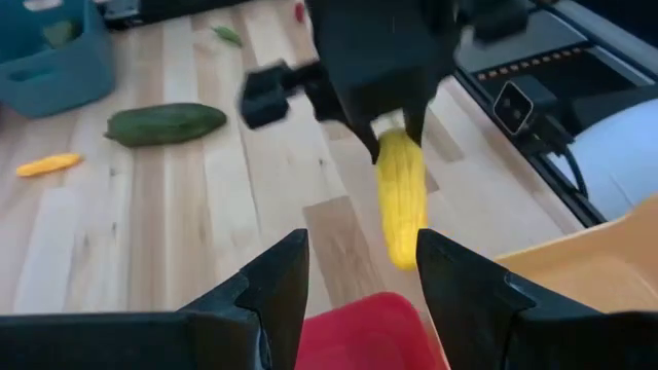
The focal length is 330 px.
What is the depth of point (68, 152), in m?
0.389
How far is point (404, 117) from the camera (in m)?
0.251
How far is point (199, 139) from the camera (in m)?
0.387
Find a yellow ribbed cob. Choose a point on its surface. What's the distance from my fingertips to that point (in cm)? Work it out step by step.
Where the fingertips would meet: at (363, 246), depth ≈ 11.0 cm
Yellow ribbed cob: at (401, 168), depth ≈ 24.2 cm
Forward = object depth - fingertip depth = 24.2 - 11.0 = 13.2 cm
Right of the fingertips ≈ 4.0 cm
Down from the fingertips ≈ -3.4 cm
Distance = √(forward² + right² + down²) = √(13.2² + 4.0² + (-3.4)²) = 14.2 cm
